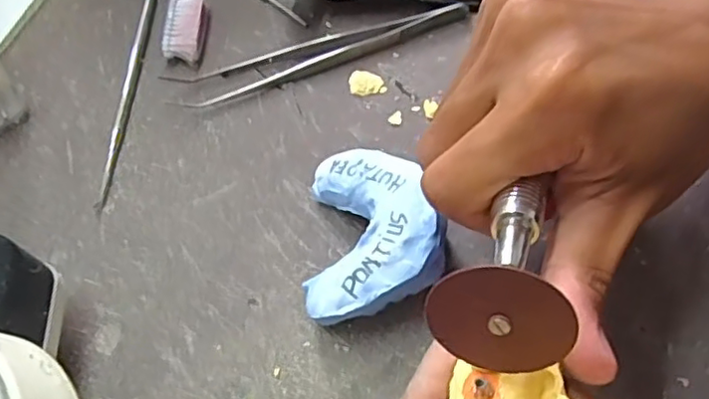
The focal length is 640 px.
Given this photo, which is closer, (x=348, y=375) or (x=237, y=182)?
(x=348, y=375)

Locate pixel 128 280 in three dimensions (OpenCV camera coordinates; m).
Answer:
(-0.088, 0.032, 0.257)

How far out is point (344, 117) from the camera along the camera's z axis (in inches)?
11.42

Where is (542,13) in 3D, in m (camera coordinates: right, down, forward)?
(0.051, -0.050, 0.173)

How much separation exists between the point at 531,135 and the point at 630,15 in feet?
0.181

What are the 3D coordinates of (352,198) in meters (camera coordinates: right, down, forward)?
(-0.001, 0.000, 0.247)

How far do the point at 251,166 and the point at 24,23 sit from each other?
0.154 meters

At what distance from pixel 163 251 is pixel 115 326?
35 mm

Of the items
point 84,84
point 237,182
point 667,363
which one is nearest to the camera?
point 667,363

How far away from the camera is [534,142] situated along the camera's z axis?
0.169 m

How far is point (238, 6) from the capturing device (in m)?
0.334

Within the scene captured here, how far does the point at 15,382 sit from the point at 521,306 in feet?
0.327

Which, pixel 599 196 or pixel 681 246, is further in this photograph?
pixel 681 246

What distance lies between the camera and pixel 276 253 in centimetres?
25.8

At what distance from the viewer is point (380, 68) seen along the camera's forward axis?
0.303 metres

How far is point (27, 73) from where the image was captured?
31.8cm

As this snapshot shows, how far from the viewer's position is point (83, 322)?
249 millimetres

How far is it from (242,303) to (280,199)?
0.048 metres

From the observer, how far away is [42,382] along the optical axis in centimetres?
11.6

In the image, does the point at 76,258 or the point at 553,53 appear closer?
the point at 553,53

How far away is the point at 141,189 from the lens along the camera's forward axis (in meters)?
0.279

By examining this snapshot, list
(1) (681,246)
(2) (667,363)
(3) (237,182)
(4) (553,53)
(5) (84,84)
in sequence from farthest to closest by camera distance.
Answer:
(5) (84,84) → (3) (237,182) → (1) (681,246) → (2) (667,363) → (4) (553,53)

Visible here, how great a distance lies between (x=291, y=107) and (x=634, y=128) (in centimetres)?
16.4
